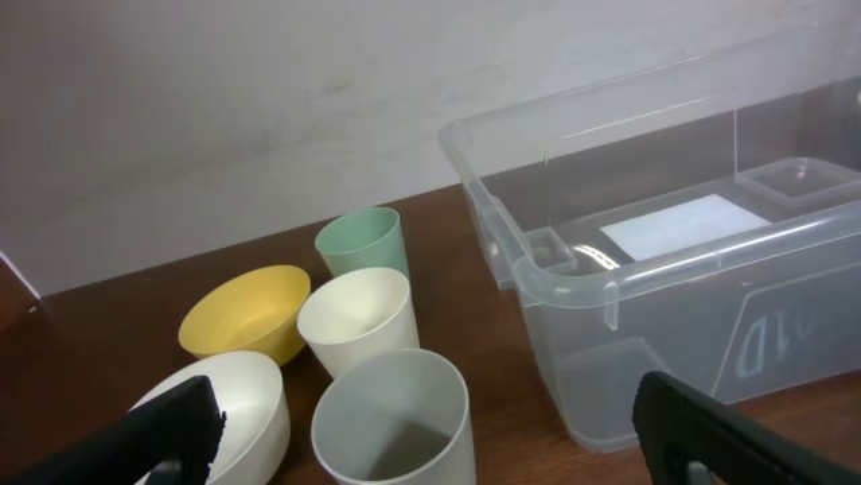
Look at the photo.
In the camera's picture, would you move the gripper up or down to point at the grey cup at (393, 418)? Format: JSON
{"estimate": "down"}
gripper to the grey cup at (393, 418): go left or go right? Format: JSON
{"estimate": "left"}
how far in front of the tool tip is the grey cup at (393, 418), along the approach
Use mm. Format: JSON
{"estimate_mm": 110}
